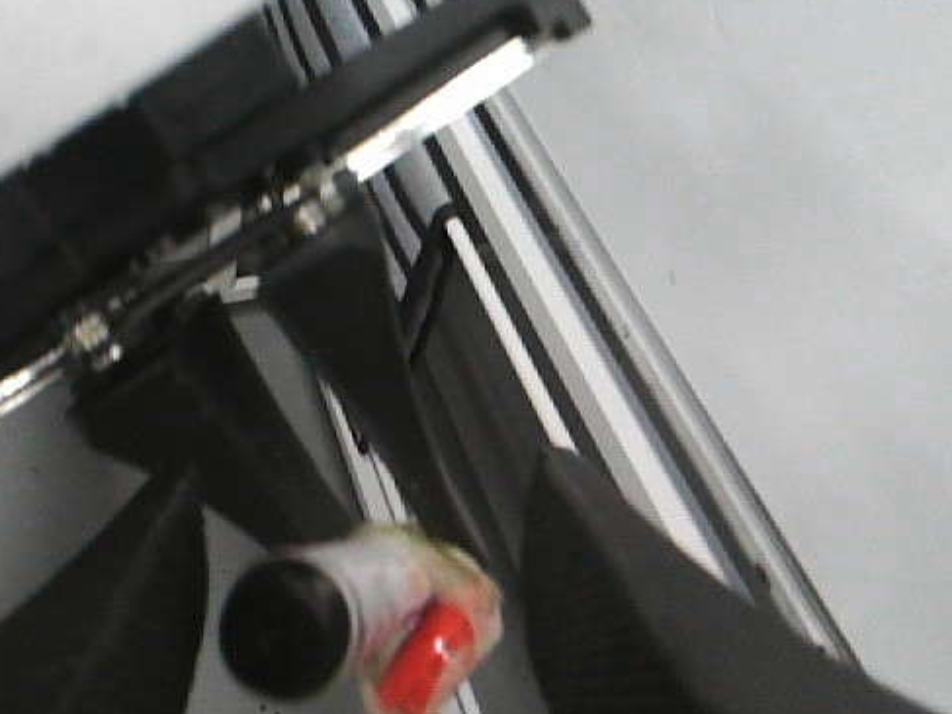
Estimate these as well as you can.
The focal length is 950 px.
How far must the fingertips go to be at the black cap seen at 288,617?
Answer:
0.6 inches
